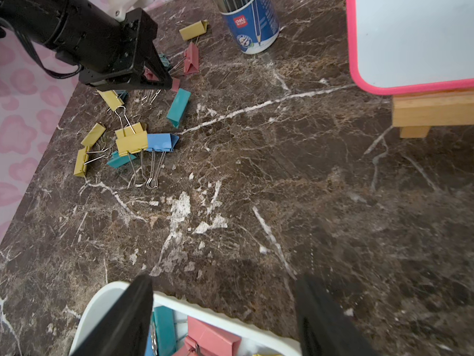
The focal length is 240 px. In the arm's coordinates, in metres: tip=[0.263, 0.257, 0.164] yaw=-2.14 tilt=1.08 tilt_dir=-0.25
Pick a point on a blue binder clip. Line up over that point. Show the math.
Blue binder clip: pixel (175, 113)
Going straight down, the gripper lands at: (309, 298)
Gap right in the image ~ -0.160 m
Gap up in the image ~ 0.235 m
Image right, in the arm's axes = (cos(yaw), sin(yaw)) = (cos(-2.14), sin(-2.14)) = (-0.539, -0.842)
Image up, in the arm's axes = (-sin(yaw), cos(yaw)) = (0.842, -0.539)
Move = gap right * image right + gap up * image up = -0.160 * (-0.539, -0.842) + 0.235 * (0.842, -0.539) = (0.284, 0.008) m
Goal = tip + move = (0.263, 0.257) + (0.284, 0.008) = (0.547, 0.265) m
Length of the move = sqrt(0.284**2 + 0.008**2) = 0.284 m
Lined up before moving (within 0.02 m)? 0.284 >= 0.02, so no
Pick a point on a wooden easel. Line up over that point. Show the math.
Wooden easel: pixel (414, 108)
Going straight down, the gripper lands at: (309, 298)
Gap right in the image ~ 0.104 m
Gap up in the image ~ 0.108 m
Image right, in the arm's axes = (cos(yaw), sin(yaw)) = (cos(-2.14), sin(-2.14)) = (-0.539, -0.842)
Image up, in the arm's axes = (-sin(yaw), cos(yaw)) = (0.842, -0.539)
Move = gap right * image right + gap up * image up = 0.104 * (-0.539, -0.842) + 0.108 * (0.842, -0.539) = (0.035, -0.146) m
Goal = tip + move = (0.263, 0.257) + (0.035, -0.146) = (0.298, 0.111) m
Length of the move = sqrt(0.035**2 + (-0.146)**2) = 0.150 m
Lined up before moving (within 0.02 m)? 0.150 >= 0.02, so no
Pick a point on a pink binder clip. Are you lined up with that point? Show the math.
Pink binder clip: pixel (192, 51)
Going straight down, the gripper lands at: (309, 298)
Gap right in the image ~ -0.127 m
Gap up in the image ~ 0.339 m
Image right, in the arm's axes = (cos(yaw), sin(yaw)) = (cos(-2.14), sin(-2.14)) = (-0.539, -0.842)
Image up, in the arm's axes = (-sin(yaw), cos(yaw)) = (0.842, -0.539)
Move = gap right * image right + gap up * image up = -0.127 * (-0.539, -0.842) + 0.339 * (0.842, -0.539) = (0.354, -0.076) m
Goal = tip + move = (0.263, 0.257) + (0.354, -0.076) = (0.617, 0.181) m
Length of the move = sqrt(0.354**2 + (-0.076)**2) = 0.362 m
Lined up (within 0.02 m)? 0.362 >= 0.02, so no
